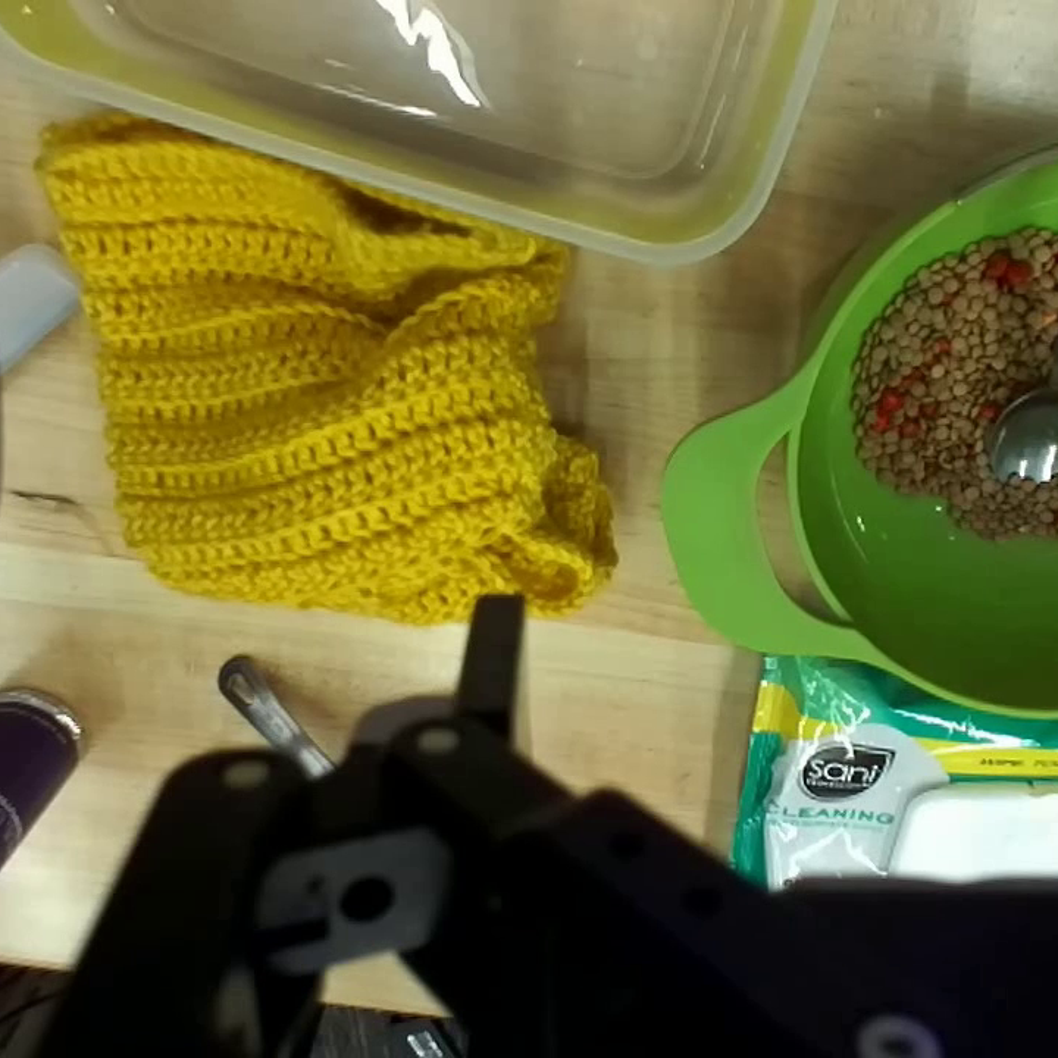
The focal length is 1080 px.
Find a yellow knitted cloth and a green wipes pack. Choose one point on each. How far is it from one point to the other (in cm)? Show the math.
Yellow knitted cloth: at (353, 479), depth ≈ 34.1 cm
Green wipes pack: at (907, 783), depth ≈ 42.6 cm
Gap across the image ≈ 22.8 cm
Depth gap = 42.6 − 34.1 = 8.5 cm
Total distance = √(gap across the image² + depth gap²) = √(22.8² + 8.5²) = 24.3 cm
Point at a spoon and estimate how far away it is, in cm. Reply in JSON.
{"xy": [1038, 423], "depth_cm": 38.5}
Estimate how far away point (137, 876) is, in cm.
9.3
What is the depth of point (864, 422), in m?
0.39
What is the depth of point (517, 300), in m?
0.35
